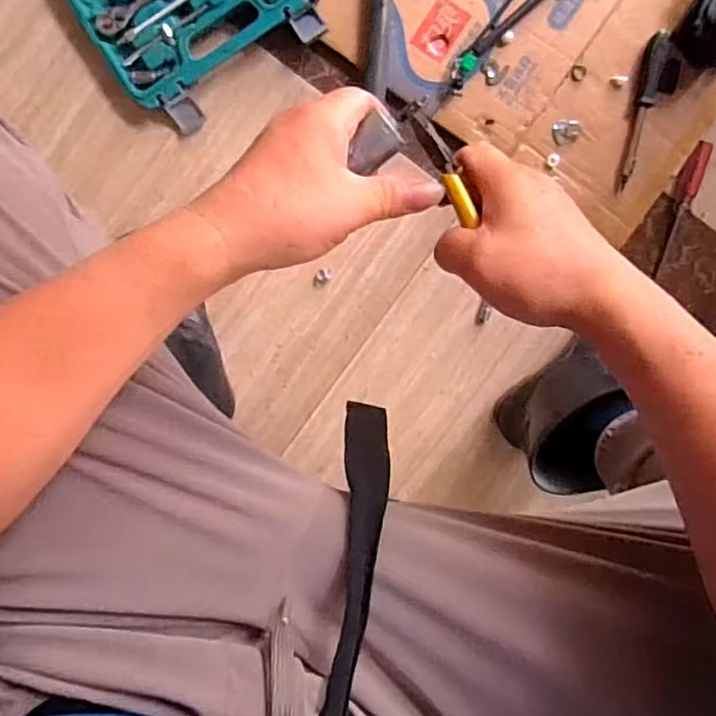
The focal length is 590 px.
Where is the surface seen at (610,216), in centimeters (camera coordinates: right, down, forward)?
(29.4, -16.9, 67.3)

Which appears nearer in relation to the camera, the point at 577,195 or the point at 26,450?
the point at 26,450

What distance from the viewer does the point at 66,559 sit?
0.34 meters

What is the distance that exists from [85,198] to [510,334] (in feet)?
1.72

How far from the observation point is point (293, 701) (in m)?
0.30

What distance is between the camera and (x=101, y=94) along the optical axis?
0.64 m

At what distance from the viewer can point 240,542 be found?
13.87 inches

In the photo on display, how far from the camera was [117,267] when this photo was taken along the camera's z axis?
0.27 metres

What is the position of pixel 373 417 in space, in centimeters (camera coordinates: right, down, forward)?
(1.1, 4.1, 44.2)

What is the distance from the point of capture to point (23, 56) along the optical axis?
633mm

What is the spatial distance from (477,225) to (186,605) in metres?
0.27

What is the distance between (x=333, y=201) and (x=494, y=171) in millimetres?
96

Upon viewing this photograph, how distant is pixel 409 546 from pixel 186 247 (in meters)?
0.21

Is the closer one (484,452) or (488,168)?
(488,168)

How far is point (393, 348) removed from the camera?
709 mm

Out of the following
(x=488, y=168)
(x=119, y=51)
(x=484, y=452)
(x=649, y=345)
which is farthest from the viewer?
(x=484, y=452)

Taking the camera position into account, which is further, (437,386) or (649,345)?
(437,386)

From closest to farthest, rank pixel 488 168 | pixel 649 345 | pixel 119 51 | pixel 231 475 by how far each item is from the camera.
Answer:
pixel 649 345
pixel 488 168
pixel 231 475
pixel 119 51

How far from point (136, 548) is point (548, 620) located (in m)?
0.23

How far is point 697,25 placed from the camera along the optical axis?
1.937ft

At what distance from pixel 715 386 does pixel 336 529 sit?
21.5cm

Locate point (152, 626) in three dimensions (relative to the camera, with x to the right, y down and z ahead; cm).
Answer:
(-11.4, 14.6, 34.4)

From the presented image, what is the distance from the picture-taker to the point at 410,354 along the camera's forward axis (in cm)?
71.1
